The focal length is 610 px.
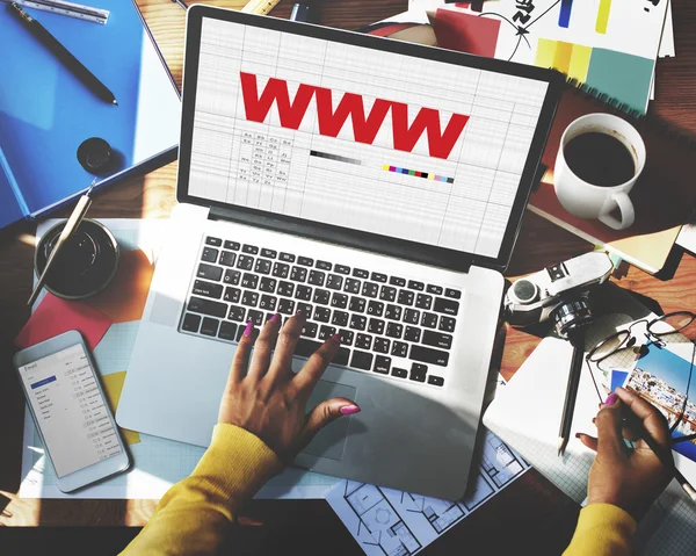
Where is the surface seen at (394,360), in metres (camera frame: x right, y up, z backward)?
(0.07, -0.12, -0.87)

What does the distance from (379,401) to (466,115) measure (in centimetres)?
41

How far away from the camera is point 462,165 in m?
0.84

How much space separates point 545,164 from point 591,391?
345mm

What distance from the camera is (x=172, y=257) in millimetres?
912

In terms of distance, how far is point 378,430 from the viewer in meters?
0.87

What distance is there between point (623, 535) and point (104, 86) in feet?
3.31

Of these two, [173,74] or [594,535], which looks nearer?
[594,535]

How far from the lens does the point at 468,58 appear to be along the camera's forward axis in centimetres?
78

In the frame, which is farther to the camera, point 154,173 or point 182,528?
point 154,173

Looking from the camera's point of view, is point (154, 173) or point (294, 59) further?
point (154, 173)

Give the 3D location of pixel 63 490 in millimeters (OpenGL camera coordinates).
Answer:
(-422, -314, -901)

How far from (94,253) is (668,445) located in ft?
2.85

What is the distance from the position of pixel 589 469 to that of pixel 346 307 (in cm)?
42

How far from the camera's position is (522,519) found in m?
0.93

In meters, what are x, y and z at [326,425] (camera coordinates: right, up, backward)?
(-0.03, -0.21, -0.87)

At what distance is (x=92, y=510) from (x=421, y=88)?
773 mm

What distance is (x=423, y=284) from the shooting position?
35.0 inches

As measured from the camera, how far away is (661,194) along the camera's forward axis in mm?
913

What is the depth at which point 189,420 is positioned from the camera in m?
0.88

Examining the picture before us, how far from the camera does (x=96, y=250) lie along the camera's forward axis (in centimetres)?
92
